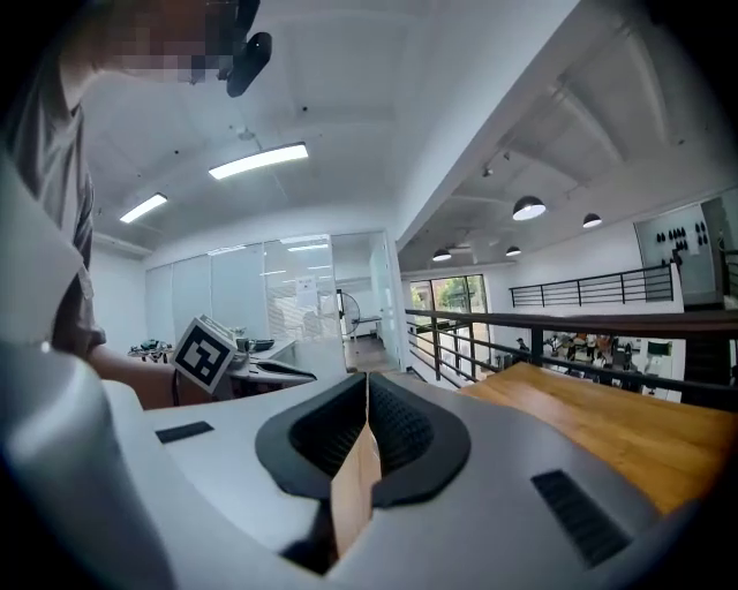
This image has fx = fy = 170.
1. Between the point at (393,300) and the point at (436,149), which is at greater depth?
I'd go with the point at (393,300).
2. How far is the point at (471,297) from me, looking through this camera? Measure in m. A rough figure will do.
The depth is 6.2 m.
3. Please determine how far apart the point at (436,149) and the point at (516,201) are. Measure in m. A rough figure will do.
Best guess: 4.3 m.
4. Which one is more distant from the lens: the point at (516,201) or the point at (273,198)?
The point at (516,201) sits farther back.
5. Depth estimate for the point at (262,271), please. Measure in m. A rough figure will do.
The depth is 2.5 m.
6. Checking: how far is the point at (273,198) from the point at (471,297)? Measure in m. A rough figure will do.
Roughly 6.9 m in a straight line.
